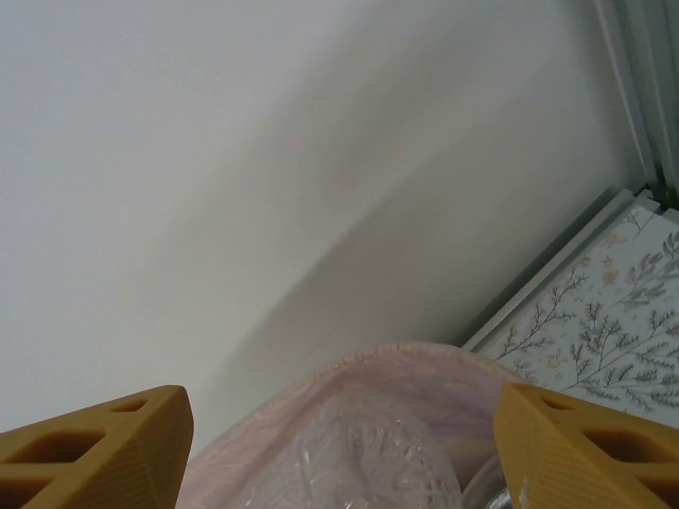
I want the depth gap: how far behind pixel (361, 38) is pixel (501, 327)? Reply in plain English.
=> Seen from the camera, pixel (501, 327) lies further off than pixel (361, 38) by about 7.1 in.
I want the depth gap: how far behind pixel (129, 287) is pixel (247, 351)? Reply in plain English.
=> Seen from the camera, pixel (247, 351) lies further off than pixel (129, 287) by about 3.0 in.
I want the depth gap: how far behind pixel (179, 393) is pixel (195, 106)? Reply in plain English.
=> Seen from the camera, pixel (195, 106) lies further off than pixel (179, 393) by about 6.5 in.
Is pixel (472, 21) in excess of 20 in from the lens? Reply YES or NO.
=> NO
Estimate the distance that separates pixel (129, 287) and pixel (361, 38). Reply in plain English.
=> The distance from pixel (129, 287) to pixel (361, 38) is 9.2 in.
